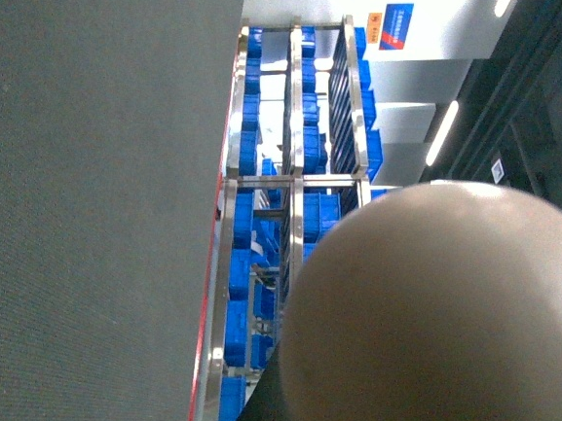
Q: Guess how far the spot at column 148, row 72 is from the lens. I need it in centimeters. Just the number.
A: 46.0
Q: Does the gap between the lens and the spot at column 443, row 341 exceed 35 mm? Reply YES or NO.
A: YES
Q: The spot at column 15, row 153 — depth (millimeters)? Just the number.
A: 253
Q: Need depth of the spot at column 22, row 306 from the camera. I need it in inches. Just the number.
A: 10.2
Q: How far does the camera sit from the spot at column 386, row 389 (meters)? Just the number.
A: 0.072
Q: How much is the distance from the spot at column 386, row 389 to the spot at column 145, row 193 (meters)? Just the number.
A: 0.425
